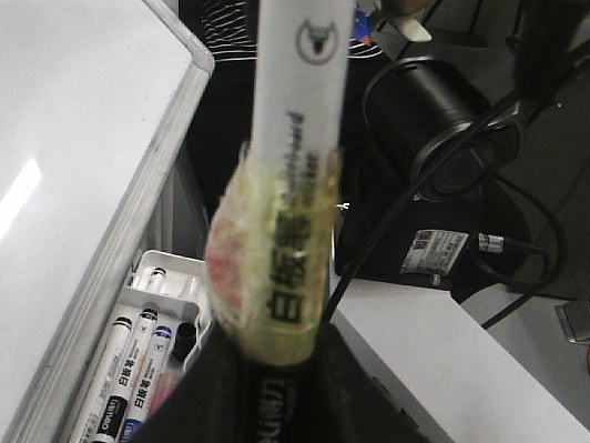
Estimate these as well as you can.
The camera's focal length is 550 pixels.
the surface at x=219, y=241 distance from lens	9.8 cm.
the surface at x=445, y=316 range from camera	46.3 cm.
the surface at x=170, y=268 camera range	57.0 cm.
